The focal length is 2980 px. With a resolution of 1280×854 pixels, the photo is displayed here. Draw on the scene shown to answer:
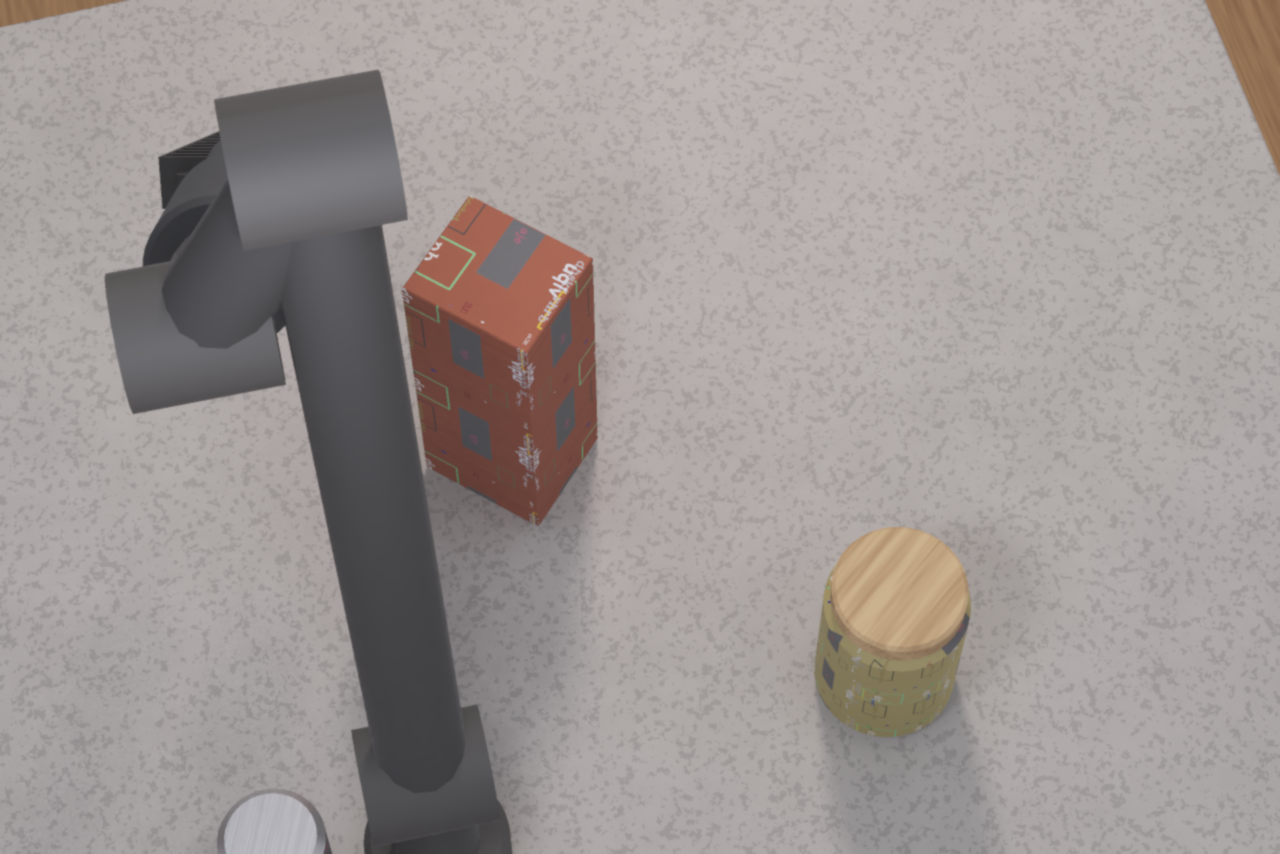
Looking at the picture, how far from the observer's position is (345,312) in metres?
1.169

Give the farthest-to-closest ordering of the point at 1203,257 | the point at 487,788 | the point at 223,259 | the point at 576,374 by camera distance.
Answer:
the point at 1203,257
the point at 576,374
the point at 487,788
the point at 223,259

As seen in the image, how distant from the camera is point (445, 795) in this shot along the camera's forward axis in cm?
144.2

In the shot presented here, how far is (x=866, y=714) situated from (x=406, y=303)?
0.329m

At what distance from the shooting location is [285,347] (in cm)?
172.3

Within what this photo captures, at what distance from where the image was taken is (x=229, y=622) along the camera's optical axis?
64.71 inches

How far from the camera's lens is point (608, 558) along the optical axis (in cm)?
166.2

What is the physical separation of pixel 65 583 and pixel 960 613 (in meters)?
0.502

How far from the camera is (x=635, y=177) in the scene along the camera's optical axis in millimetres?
1777

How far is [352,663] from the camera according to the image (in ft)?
5.356

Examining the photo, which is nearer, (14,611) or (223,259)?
(223,259)

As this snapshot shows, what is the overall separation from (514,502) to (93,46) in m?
0.414

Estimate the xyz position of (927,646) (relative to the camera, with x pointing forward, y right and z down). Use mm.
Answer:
(1511, 146, 111)

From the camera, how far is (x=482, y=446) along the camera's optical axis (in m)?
1.619

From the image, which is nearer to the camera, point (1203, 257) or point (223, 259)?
point (223, 259)

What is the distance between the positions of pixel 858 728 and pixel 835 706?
1.8cm

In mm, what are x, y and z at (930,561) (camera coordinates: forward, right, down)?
(1531, 150, 69)
